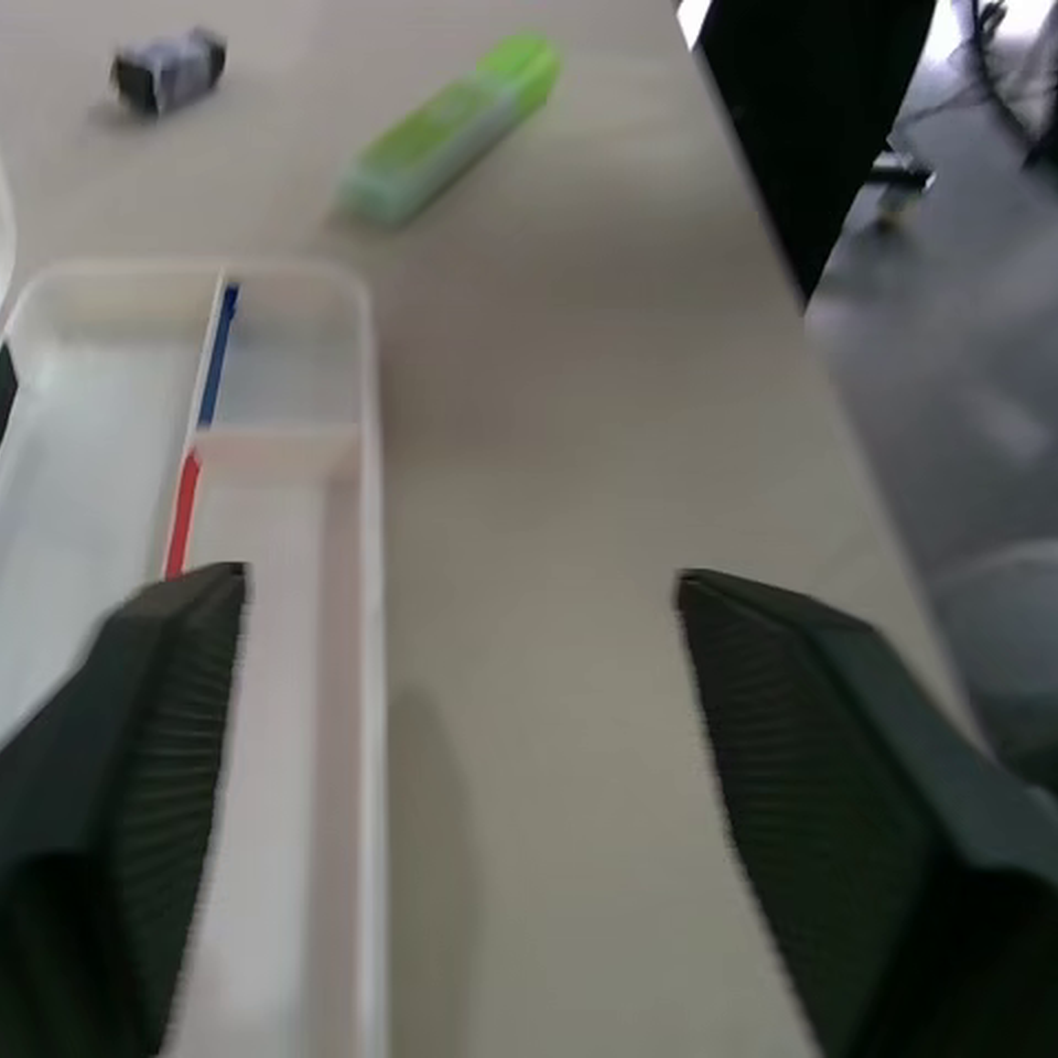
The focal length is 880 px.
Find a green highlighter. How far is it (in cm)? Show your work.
Location: (448, 128)
Edge pixels: (424, 102), (473, 164)
Size in pixels = √((473 − 424)² + (164 − 102)²) = 79 px
Actual size ≈ 2.7 cm
Depth = focal length × actual size ÷ size in pixels = 880 × 2.7 ÷ 79 = 30.1 cm
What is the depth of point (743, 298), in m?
0.25
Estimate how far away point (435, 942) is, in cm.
13.5
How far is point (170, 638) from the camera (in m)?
0.08
